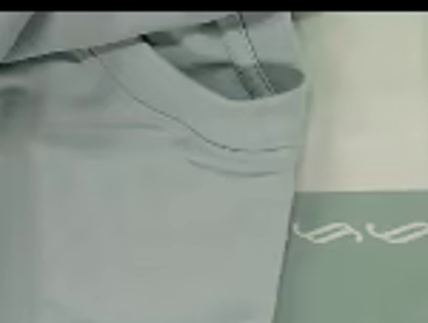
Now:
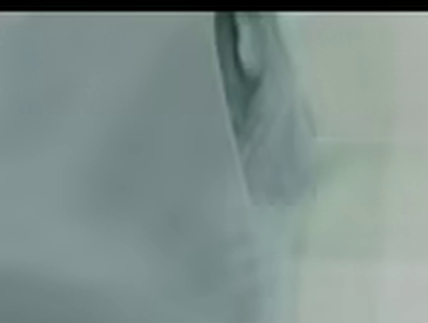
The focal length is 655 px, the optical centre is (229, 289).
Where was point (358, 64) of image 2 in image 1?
out of view
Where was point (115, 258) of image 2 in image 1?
out of view
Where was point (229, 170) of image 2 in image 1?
out of view
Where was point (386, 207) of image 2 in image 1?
out of view
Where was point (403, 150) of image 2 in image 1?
out of view
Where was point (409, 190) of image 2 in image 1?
out of view
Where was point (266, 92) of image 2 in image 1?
out of view
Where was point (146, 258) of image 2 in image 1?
out of view
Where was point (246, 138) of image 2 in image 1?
out of view
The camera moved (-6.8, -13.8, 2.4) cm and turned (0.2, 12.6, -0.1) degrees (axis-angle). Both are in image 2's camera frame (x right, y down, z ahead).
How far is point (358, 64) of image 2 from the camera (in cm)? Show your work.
In image 1: out of view, so can't triangulate
Depth by eye ≈ 19.0 cm
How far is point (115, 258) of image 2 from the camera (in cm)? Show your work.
In image 1: out of view, so can't triangulate
Depth by eye ≈ 23.2 cm
